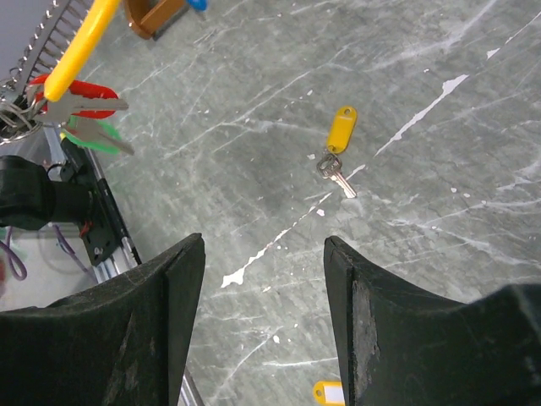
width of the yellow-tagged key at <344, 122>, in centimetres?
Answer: about 2.3 centimetres
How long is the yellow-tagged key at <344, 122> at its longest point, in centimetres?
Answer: about 4.8 centimetres
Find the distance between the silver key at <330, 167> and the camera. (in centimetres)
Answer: about 33.6 centimetres
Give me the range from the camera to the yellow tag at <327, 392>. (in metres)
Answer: about 0.315 metres
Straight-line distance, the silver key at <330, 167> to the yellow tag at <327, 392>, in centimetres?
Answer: about 21.9 centimetres
